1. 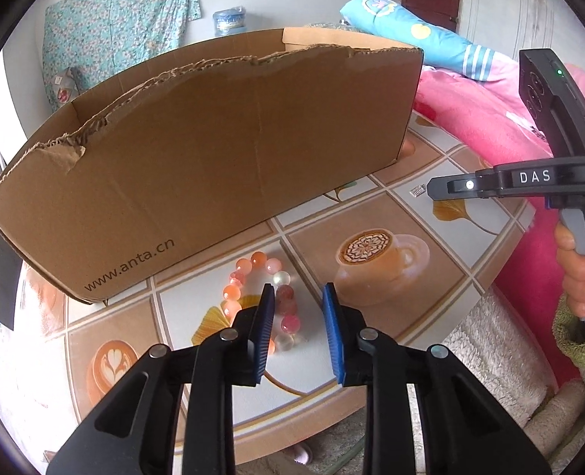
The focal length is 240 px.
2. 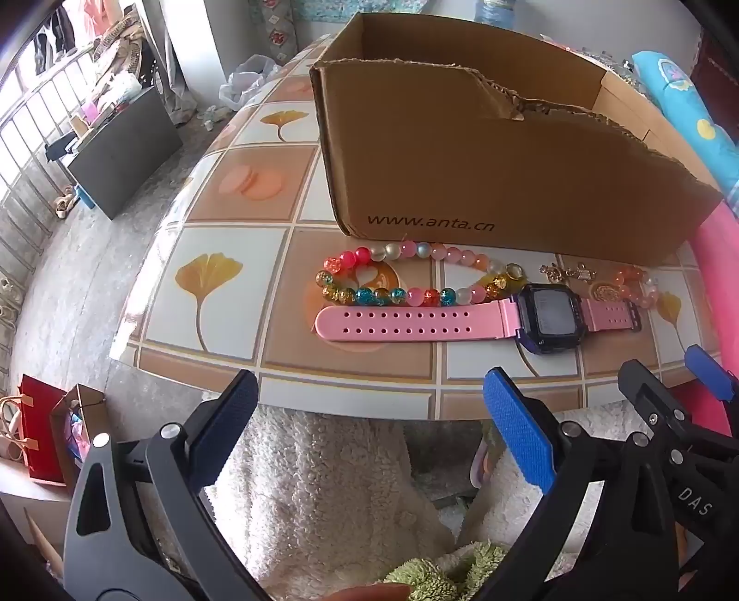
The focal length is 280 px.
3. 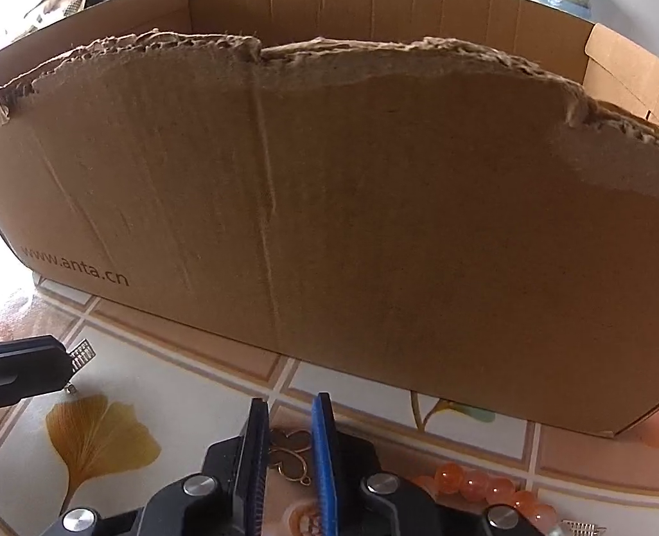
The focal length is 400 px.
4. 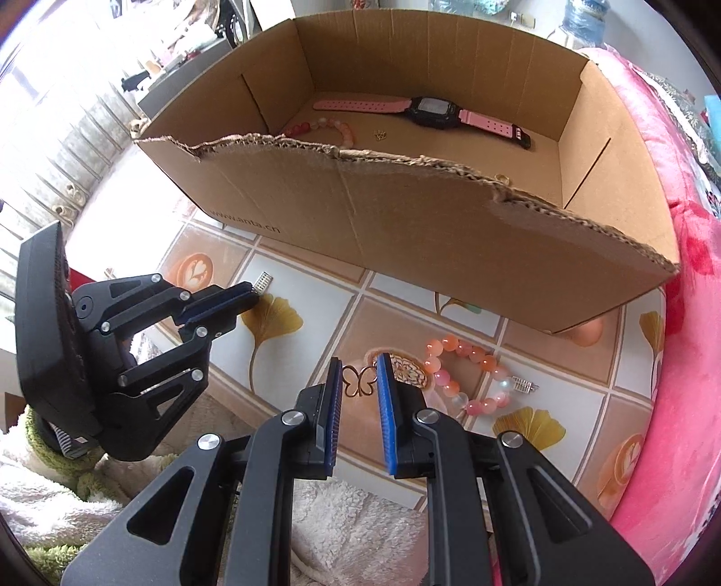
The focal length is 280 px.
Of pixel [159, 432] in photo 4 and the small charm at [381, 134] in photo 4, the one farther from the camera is the small charm at [381, 134] in photo 4.
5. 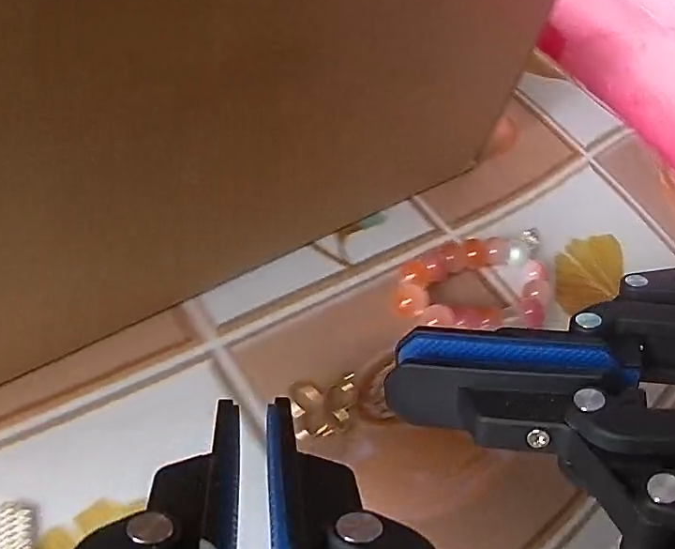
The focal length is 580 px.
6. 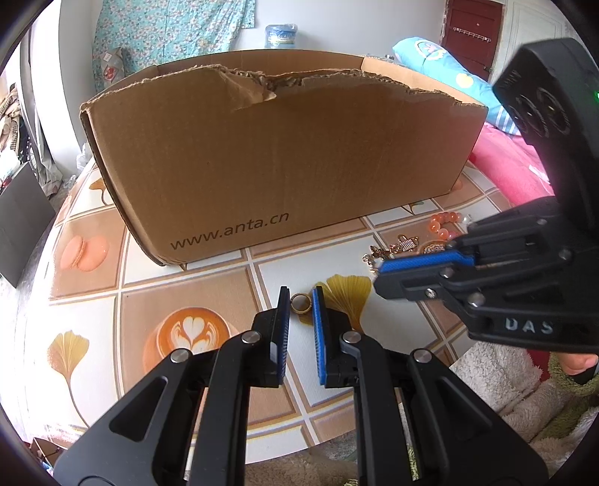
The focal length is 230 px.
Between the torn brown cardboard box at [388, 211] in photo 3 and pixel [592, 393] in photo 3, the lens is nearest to the torn brown cardboard box at [388, 211] in photo 3.
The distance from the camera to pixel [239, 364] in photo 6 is 6 centimetres.
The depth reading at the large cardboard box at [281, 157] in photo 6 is 11 centimetres.
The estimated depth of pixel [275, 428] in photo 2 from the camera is 14 centimetres.
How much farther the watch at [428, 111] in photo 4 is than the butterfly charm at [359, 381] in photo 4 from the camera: 5 centimetres.
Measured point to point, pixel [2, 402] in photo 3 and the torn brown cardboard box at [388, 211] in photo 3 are 13 centimetres apart.
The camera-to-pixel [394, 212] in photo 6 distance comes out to 19 centimetres.
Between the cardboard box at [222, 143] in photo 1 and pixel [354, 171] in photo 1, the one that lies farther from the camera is pixel [354, 171] in photo 1.
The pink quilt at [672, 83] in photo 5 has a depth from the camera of 30 centimetres.
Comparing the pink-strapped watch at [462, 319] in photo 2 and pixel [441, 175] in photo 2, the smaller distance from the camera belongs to pixel [441, 175] in photo 2.
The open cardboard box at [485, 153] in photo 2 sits 11 centimetres from the camera.
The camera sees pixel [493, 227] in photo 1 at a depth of 15 centimetres.
